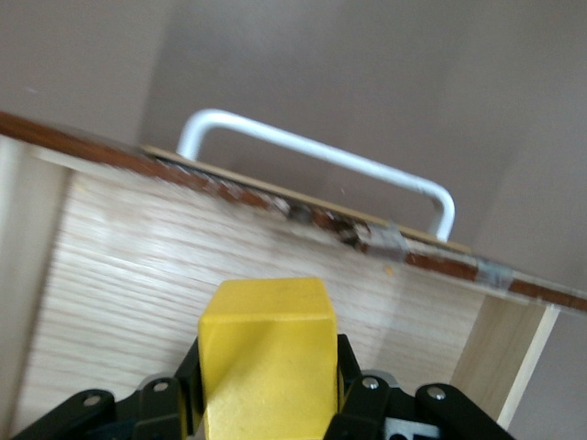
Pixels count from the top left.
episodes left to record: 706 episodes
Question: Camera-to-point <415, 296> range? I need it in cm.
Answer: 25.6 cm

Question: In the actual world, the handle at <323, 153> is how far from the yellow block at <267, 352>? I need it in cm.
Answer: 23.8 cm

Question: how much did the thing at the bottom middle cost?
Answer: can't tell from a photo

Question: Point <160, 27>: how much farther than the drawer floor at <137, 276>? I need it in cm.
Answer: 6.7 cm

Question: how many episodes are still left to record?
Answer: there are 706 episodes left to record.

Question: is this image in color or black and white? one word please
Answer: color

Question: Depth estimate for the handle at <323, 153>, please. I need it in cm.
Answer: 33.5 cm

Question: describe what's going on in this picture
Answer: the camera is looking down at what looks like an open wooden drawer with a white handle on its worn, taped front edge. a yellow block-shaped thing sits at the bottom between black gripper parts, and there's a plain greyish surface in the background.

